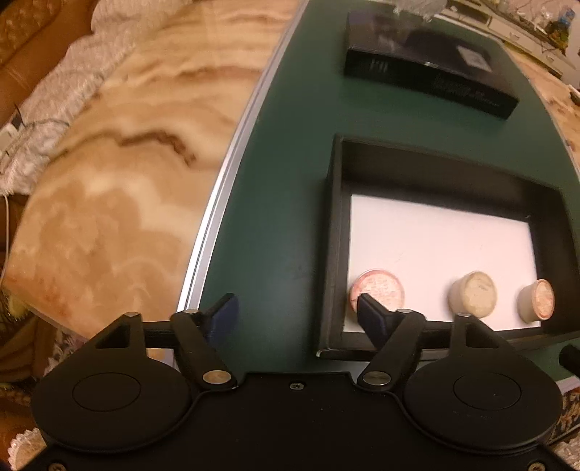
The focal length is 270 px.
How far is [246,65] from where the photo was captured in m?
0.35

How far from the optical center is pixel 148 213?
9.92 inches

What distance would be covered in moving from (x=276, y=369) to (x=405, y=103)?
0.33 m

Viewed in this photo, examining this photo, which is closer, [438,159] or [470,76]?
[438,159]

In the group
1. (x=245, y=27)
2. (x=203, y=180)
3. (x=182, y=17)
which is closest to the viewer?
(x=203, y=180)

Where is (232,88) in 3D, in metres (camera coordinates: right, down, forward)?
(-0.087, -0.201, 0.329)

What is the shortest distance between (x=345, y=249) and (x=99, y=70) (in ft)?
3.09

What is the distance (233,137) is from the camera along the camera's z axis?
273 mm

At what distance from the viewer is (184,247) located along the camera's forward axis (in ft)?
0.78

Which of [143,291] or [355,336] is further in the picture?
[143,291]

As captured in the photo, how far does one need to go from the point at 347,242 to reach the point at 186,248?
0.14 metres

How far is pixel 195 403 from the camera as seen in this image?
0.05 m

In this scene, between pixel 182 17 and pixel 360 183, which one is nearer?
pixel 360 183

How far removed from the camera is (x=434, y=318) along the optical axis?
0.20 meters

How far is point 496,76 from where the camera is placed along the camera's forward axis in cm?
28.0

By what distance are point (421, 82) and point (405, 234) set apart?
23.0 cm

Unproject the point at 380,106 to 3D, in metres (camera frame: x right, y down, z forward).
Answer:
(0.104, -0.157, 0.296)

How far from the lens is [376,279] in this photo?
0.19 metres

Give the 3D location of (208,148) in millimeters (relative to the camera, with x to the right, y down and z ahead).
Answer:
(-98, -97, 284)

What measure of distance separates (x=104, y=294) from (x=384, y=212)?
28.2cm

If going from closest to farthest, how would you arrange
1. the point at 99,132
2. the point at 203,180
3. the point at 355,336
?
the point at 355,336 < the point at 203,180 < the point at 99,132

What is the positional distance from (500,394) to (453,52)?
0.45 metres

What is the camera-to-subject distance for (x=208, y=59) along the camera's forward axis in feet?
1.21
